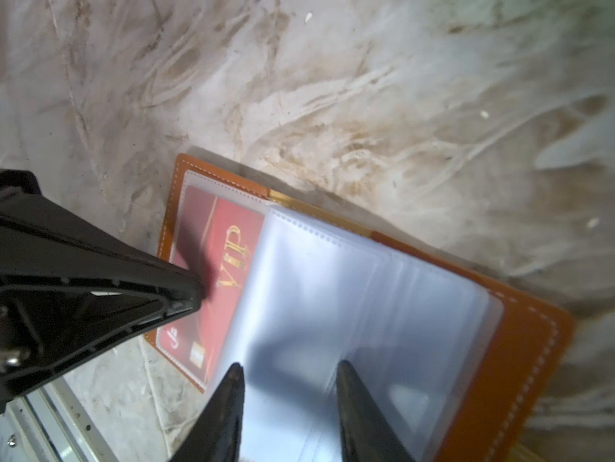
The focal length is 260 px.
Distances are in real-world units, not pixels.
What is the Euclidean distance between point column 39, row 93 and point column 561, row 71? Answer: 12.7 inches
quick q: point column 218, row 134 under 7 inches from the cam? True or false? Answer: True
Which of point column 238, row 195 or point column 561, row 71 is the shorter distance from the camera? Answer: Point column 561, row 71
Checking: how far is point column 39, row 93 from my camera right now? Answer: 7.8 inches
For this image, determine the depth of point column 552, row 362. Answer: 3.0 inches
is the camera less than 3 inches away from point column 275, row 310
True or false? Answer: False
